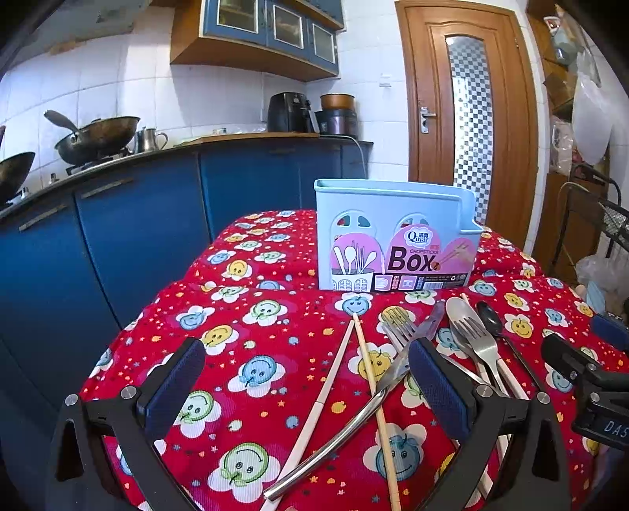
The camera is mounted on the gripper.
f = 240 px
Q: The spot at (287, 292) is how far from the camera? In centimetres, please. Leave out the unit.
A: 25.9
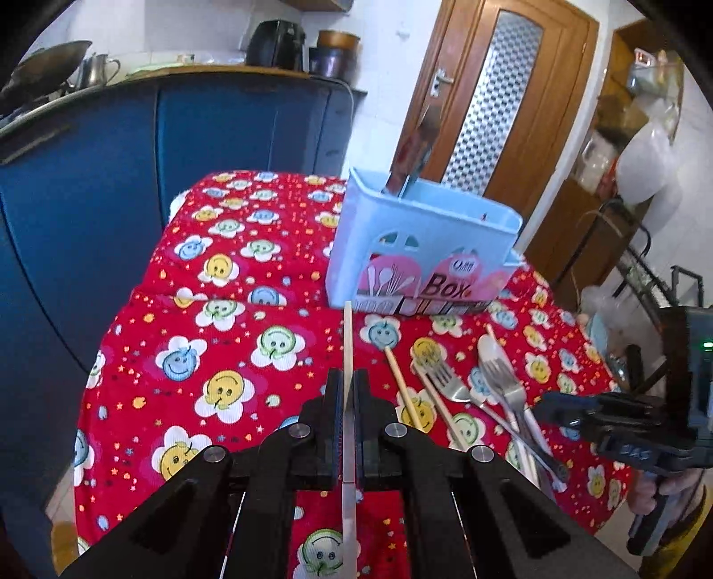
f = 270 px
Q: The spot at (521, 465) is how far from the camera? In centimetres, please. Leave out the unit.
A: 15.7
